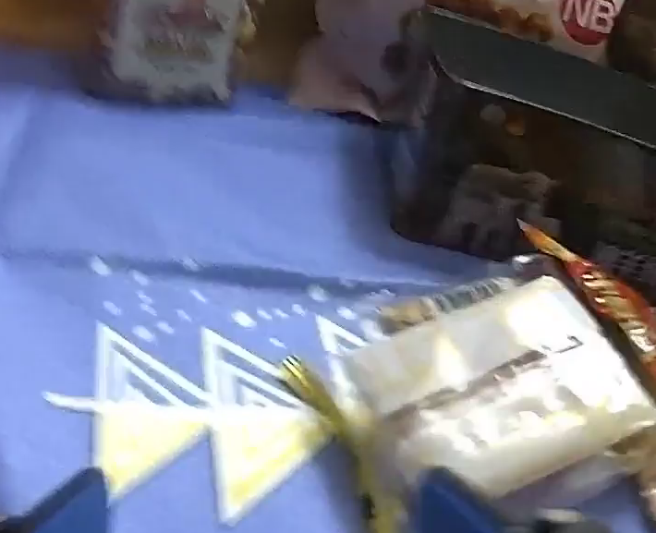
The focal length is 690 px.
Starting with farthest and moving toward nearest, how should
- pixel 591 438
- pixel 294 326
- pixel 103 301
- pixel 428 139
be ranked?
pixel 428 139 > pixel 294 326 > pixel 103 301 > pixel 591 438

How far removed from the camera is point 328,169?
36.7 centimetres

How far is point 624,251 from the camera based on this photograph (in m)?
0.34

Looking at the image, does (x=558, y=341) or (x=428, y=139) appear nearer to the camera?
(x=558, y=341)

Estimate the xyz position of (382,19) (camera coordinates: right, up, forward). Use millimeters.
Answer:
(36, 153, 410)

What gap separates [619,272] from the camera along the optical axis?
345 millimetres

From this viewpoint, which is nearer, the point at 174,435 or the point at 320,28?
the point at 174,435

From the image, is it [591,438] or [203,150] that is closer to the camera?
[591,438]

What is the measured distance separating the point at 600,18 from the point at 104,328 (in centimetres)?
36.2

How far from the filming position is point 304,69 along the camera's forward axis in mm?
447

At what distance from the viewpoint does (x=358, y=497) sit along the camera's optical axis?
201mm

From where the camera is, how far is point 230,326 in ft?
0.80

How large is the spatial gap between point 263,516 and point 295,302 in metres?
0.10

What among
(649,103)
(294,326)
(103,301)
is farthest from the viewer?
(649,103)

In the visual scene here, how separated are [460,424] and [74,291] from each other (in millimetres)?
138

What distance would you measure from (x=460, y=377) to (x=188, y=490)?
8.8 centimetres

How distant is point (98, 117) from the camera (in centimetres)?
34.2

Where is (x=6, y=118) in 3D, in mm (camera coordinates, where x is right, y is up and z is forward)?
(-159, 77, 314)

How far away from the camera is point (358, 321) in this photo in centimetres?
26.3

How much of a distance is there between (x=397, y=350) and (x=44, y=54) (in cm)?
31.5

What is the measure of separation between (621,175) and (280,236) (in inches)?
6.54

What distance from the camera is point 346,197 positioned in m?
0.35

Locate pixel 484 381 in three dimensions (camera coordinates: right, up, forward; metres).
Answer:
(0.048, -0.034, 0.203)
